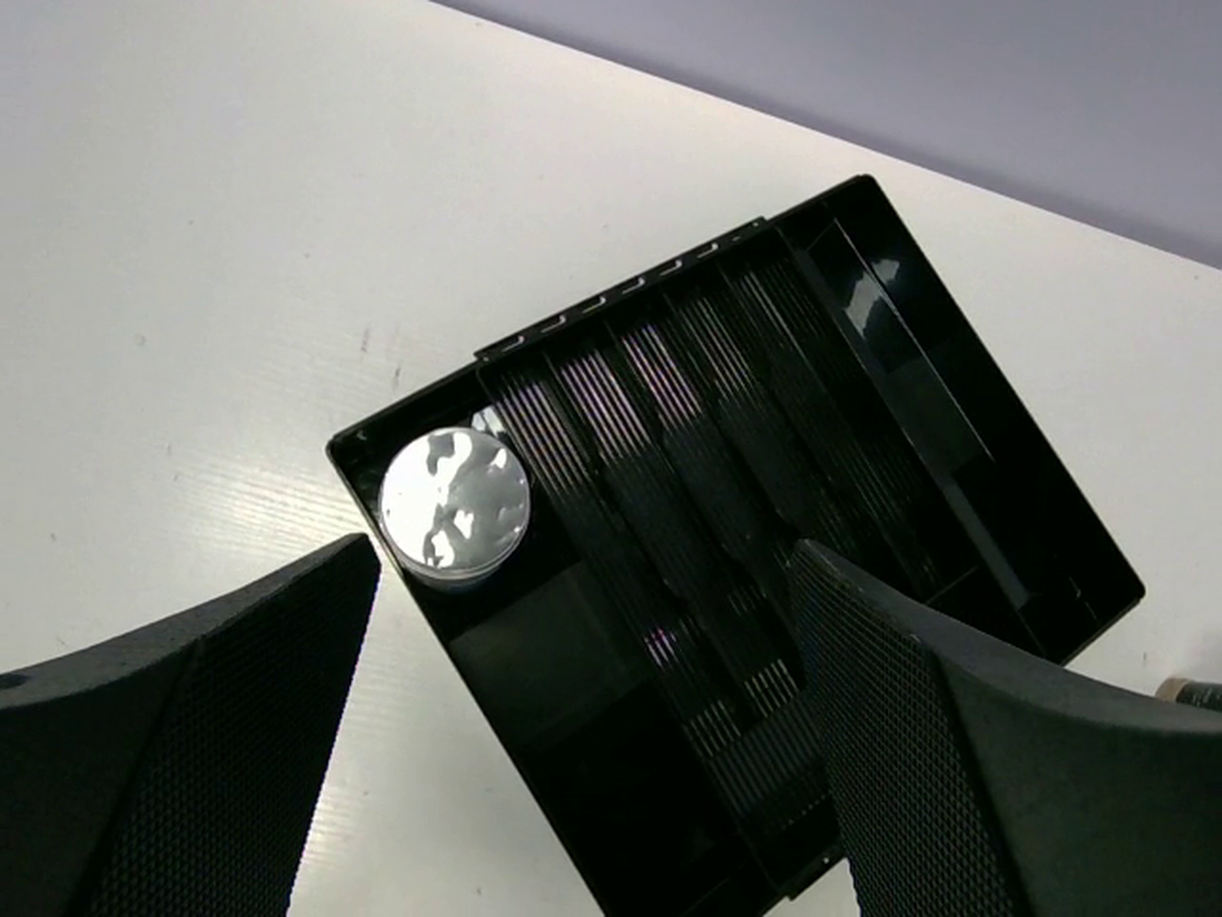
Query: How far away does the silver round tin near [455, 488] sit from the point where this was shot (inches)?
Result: 11.3 in
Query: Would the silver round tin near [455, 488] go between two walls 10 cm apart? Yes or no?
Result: yes
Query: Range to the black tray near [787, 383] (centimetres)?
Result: 48.7 cm
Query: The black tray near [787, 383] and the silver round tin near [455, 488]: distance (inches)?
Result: 10.8 in
